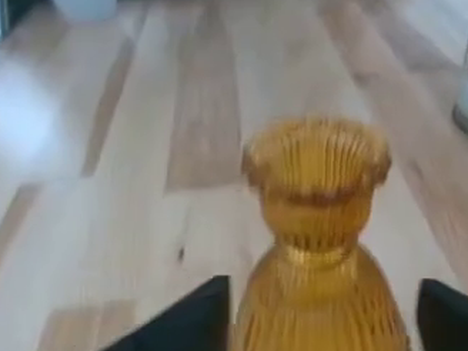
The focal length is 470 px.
From the tips of the fingers, how far forward along the approach axis is the holder at (317, 294), in millimetres? No need to be exact. Return JSON.
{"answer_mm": 19}
